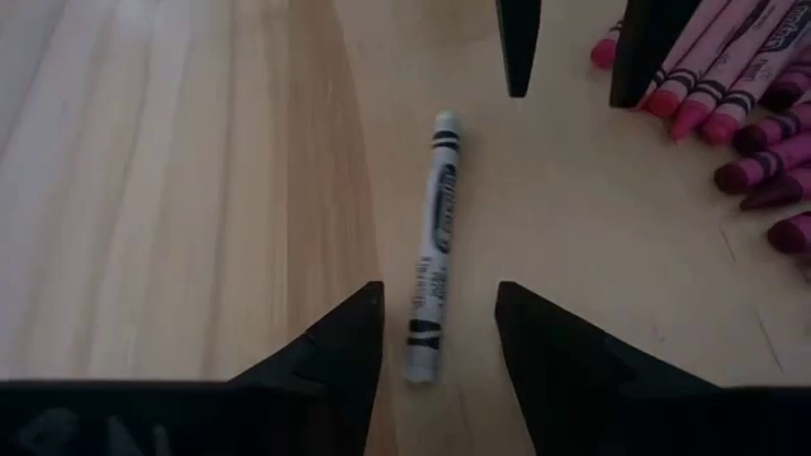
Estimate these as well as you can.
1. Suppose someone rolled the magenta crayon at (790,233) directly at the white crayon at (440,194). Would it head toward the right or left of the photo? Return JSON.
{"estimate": "left"}
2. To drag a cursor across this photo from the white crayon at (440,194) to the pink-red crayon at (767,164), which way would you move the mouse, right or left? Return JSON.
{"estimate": "right"}
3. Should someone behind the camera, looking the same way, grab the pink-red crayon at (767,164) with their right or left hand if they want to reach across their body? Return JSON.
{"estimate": "left"}
